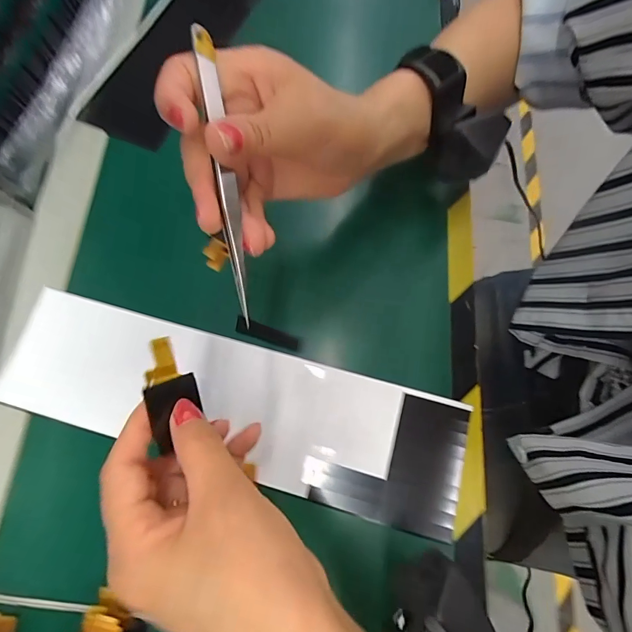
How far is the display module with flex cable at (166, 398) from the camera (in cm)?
18.4
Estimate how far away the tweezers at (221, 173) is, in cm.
17.0
